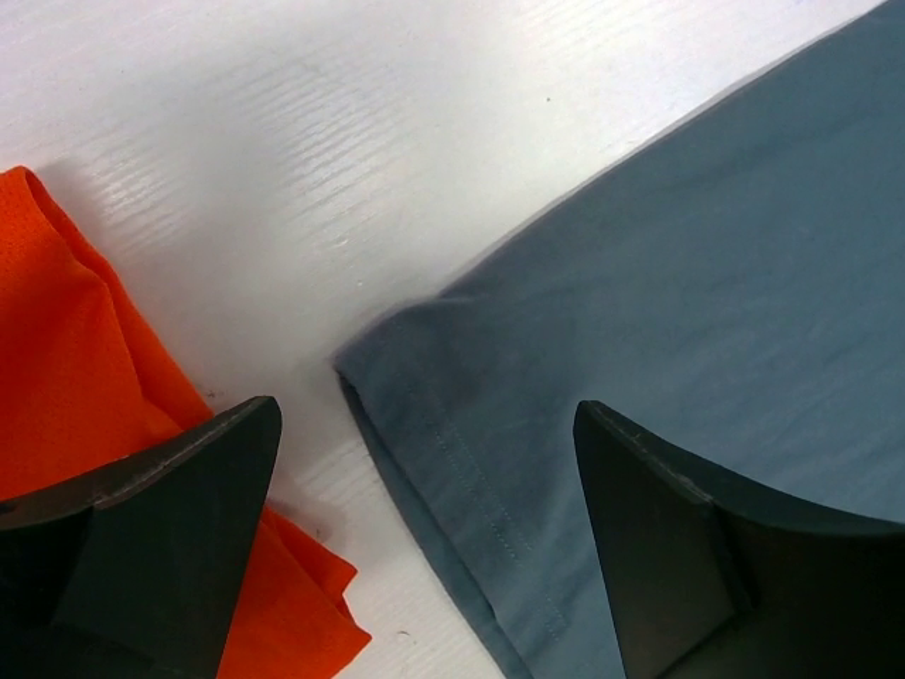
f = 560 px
Should the jaws be shifted right to match up with the cloth at pixel x=92, y=389? No
